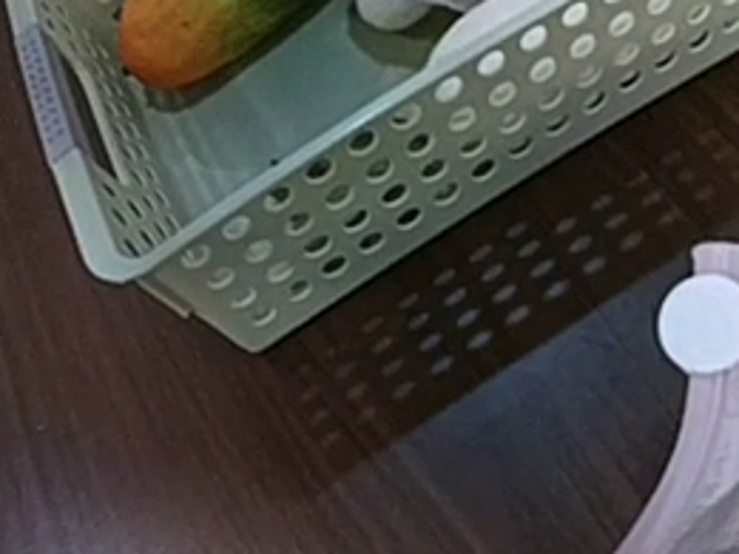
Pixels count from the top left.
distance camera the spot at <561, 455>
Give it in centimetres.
29
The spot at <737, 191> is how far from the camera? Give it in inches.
12
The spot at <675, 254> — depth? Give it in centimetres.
31
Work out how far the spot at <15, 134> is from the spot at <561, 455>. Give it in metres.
0.32
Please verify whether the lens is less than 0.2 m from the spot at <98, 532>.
No
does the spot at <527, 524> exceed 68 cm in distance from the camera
No
